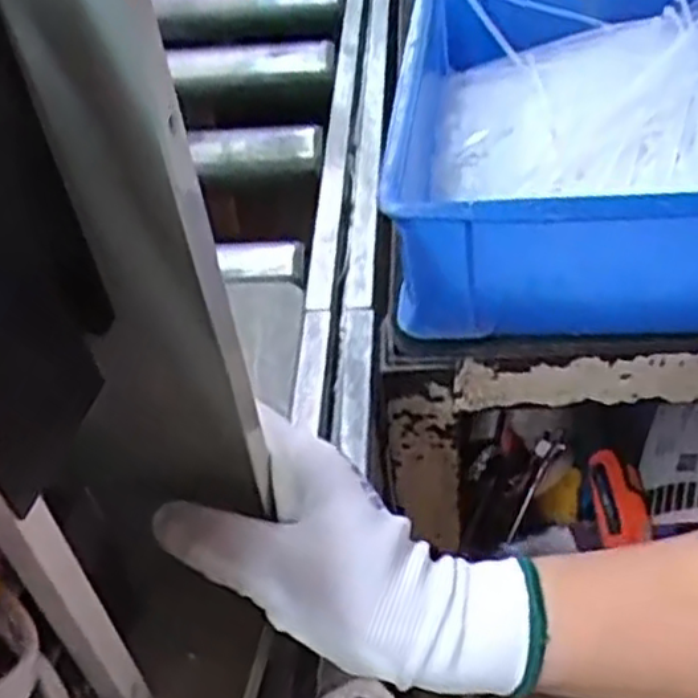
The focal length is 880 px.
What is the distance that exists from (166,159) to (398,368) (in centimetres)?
22.2

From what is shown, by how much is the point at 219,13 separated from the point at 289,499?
81.4 centimetres

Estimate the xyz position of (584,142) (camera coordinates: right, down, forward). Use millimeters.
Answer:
(132, -115, 491)

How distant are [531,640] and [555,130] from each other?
0.972 feet

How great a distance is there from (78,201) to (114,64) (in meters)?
0.047

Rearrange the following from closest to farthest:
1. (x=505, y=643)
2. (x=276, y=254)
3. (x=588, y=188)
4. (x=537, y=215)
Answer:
(x=505, y=643), (x=537, y=215), (x=588, y=188), (x=276, y=254)

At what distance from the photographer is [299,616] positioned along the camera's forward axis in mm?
294

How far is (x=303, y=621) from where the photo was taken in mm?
294

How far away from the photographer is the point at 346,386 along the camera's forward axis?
1.519 feet

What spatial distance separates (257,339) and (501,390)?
13.9 cm

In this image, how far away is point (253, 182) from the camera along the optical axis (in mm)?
687

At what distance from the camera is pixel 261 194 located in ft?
2.261

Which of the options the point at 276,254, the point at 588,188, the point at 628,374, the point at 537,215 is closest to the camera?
the point at 537,215

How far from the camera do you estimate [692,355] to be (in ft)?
1.420

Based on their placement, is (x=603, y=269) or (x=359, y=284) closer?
(x=603, y=269)

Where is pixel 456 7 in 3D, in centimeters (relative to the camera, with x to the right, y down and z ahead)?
(7.3, -23.0, 60.5)

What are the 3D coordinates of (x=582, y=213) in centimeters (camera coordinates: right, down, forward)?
(10.0, -5.8, 37.6)

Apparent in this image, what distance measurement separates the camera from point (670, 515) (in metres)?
0.696

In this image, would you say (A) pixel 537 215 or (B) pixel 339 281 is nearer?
(A) pixel 537 215

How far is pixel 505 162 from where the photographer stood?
49.3 centimetres

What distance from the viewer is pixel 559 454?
0.750 meters

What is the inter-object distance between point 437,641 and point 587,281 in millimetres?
190

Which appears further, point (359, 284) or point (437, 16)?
point (437, 16)
